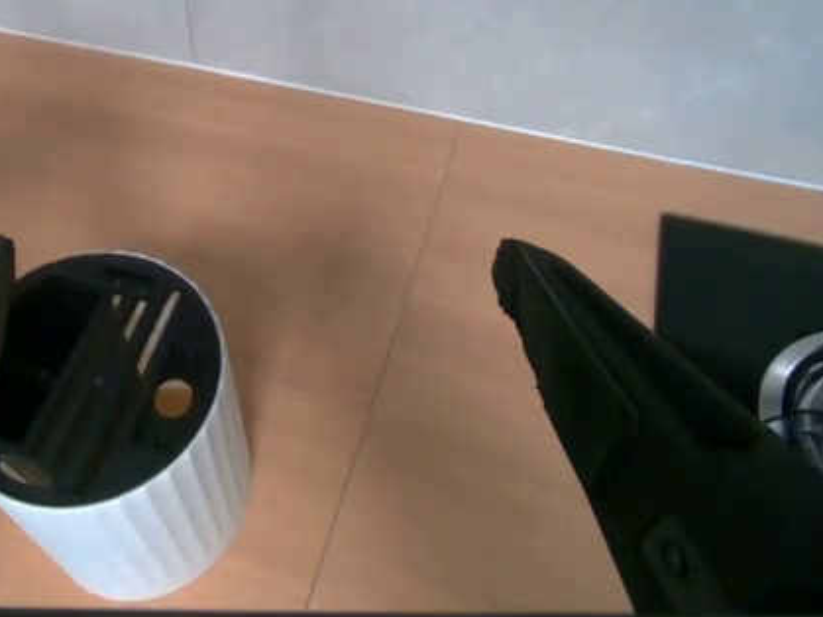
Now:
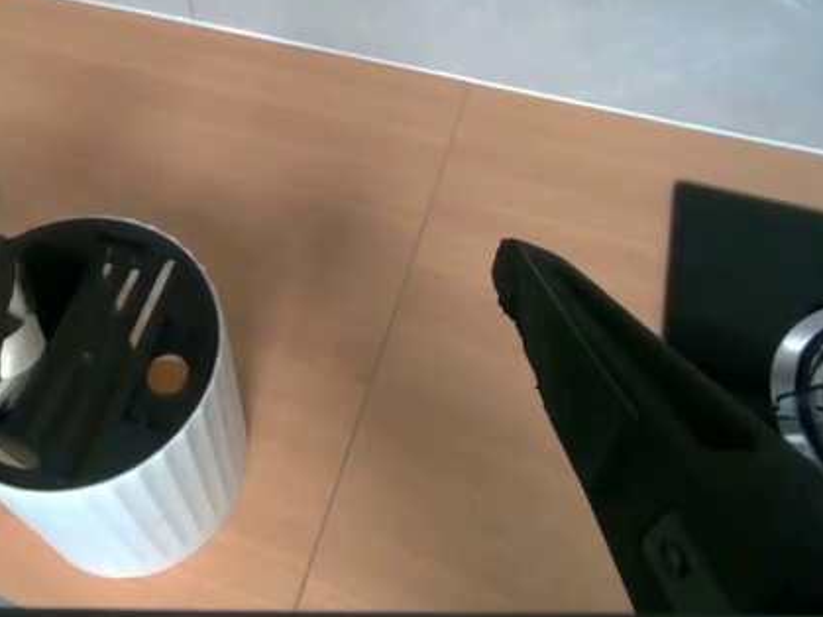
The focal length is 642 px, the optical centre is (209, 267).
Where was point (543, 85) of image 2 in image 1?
[532, 124]
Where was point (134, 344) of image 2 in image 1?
[142, 371]
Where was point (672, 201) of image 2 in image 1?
[660, 232]
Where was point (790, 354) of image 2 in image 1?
[777, 380]
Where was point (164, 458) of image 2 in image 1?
[170, 477]
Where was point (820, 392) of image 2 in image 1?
[806, 416]
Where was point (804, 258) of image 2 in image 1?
[789, 287]
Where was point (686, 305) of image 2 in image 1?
[675, 331]
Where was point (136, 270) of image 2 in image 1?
[143, 301]
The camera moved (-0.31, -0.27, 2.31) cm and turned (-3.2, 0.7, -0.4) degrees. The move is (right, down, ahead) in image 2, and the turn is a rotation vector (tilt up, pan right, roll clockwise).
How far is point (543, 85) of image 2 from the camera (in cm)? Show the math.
Match in image 1: (532, 124)
Lens distortion: small
Without the rotation = (532, 124) rotated by (3.2, -0.7, 0.4) degrees = (528, 89)
Shift in x = 528 - 543 = -15 px
Pixels from centre = 528 - 209 = 319 px
Depth = (focal length * move right - pixels from centre * move ahead) / shift = (642 * (-0.31) - 319 * 2.31) / (-15) = (-199.02 - 736.89) / (-15) = -935.91 / (-15) = 62.4 cm
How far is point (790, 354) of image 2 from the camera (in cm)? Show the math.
Match in image 1: (777, 380)
Lens distortion: too large to triangulate
Depth: about 46.7 cm
